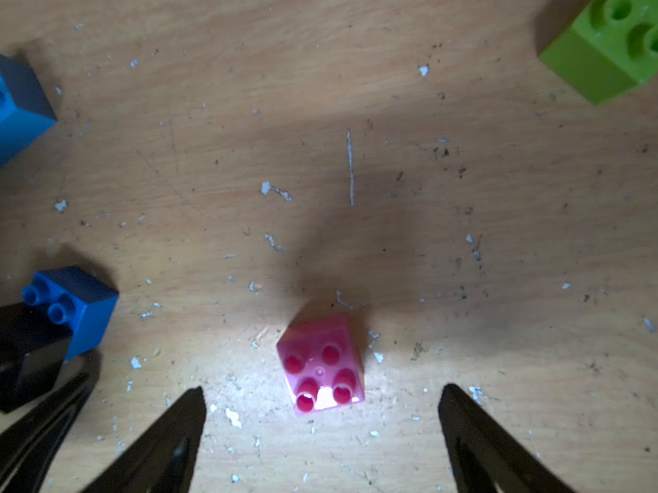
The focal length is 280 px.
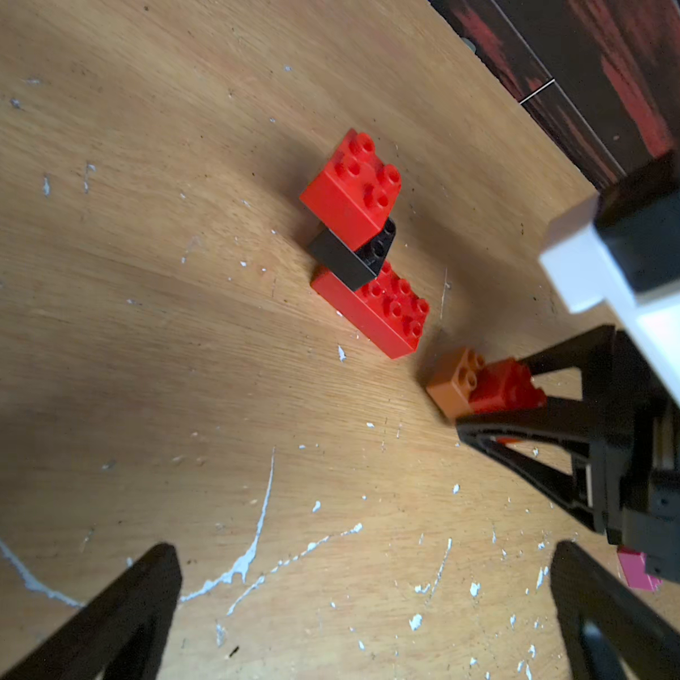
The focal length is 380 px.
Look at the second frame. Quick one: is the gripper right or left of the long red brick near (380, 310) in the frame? left
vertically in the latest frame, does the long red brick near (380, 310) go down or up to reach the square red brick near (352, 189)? up
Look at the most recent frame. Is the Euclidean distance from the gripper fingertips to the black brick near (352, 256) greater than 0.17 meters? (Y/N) N
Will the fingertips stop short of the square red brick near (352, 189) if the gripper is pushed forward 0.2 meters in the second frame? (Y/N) N
